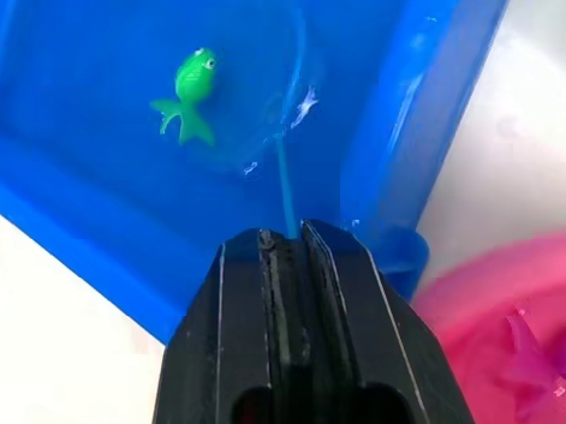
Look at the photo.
Pick the nearer of the point at [201, 322] and the single green fish at [188, 89].
1. the point at [201, 322]
2. the single green fish at [188, 89]
=> 1.
Pick the nearer of the point at [314, 416] and the point at [101, 270].
1. the point at [314, 416]
2. the point at [101, 270]
=> 1.
Pick the nearer of the point at [254, 305] and the point at [12, 6].
1. the point at [254, 305]
2. the point at [12, 6]
=> 1.
Pick the nearer of the point at [161, 315] and the point at [466, 121].
1. the point at [161, 315]
2. the point at [466, 121]
=> 1.
